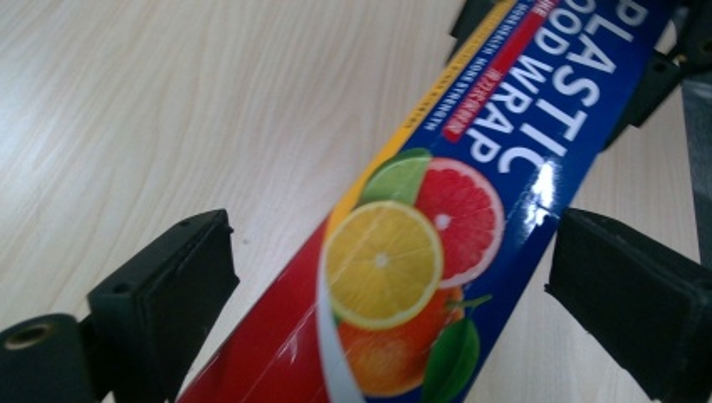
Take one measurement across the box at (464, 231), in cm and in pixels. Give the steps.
Physical span ≈ 5.1 cm
Opposite edges: (374, 159), (526, 281)
Span in pixels = sqrt((526 - 374)^2 + (281 - 159)^2) = 195 px
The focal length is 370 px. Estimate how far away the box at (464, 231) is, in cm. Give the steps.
Depth = focal length * physical span / span in pixels = 370 * 5.1 / 195 = 9.7 cm
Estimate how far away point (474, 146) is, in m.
0.101
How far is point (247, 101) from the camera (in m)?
0.256
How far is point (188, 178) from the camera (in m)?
0.231
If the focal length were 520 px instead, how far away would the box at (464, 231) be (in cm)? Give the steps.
Depth = focal length * physical span / span in pixels = 520 * 5.1 / 195 = 13.6 cm
